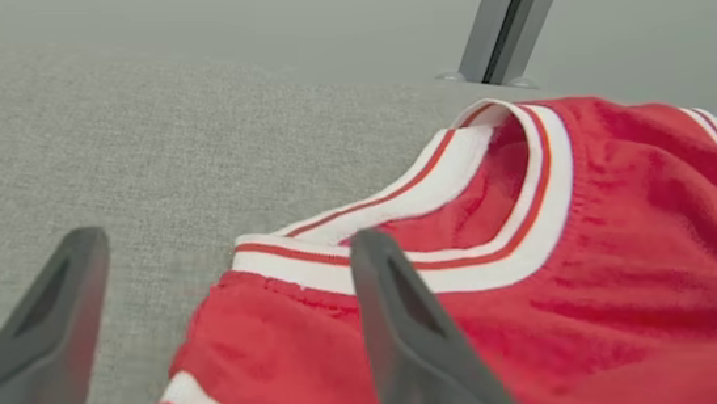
Question: Does the surface at x=632, y=388 sit beyond the 0.41 meters mark from the camera?
(1) Yes (2) No
Answer: (2) No

Question: Which object has the greater depth, the surface at x=640, y=17 or the surface at x=607, y=133?
(1) the surface at x=607, y=133 (2) the surface at x=640, y=17
Answer: (2) the surface at x=640, y=17

Question: What is the distance between the camera and the surface at x=19, y=350?
(1) 0.01 meters (2) 0.04 meters (3) 0.03 meters (4) 0.07 meters
Answer: (4) 0.07 meters

Question: What's the distance to the surface at x=502, y=79 from the camera position?
(1) 0.37 meters (2) 0.72 meters (3) 0.52 meters
Answer: (2) 0.72 meters

Question: Camera-to-surface at x=121, y=33 range?
(1) 0.39 meters (2) 0.64 meters (3) 1.69 meters (4) 1.04 meters
Answer: (2) 0.64 meters

Question: Please tell me the depth of the surface at x=614, y=362 as seen from the camera.
(1) 0.04 meters (2) 0.19 meters (3) 0.09 meters (4) 0.42 meters
Answer: (2) 0.19 meters

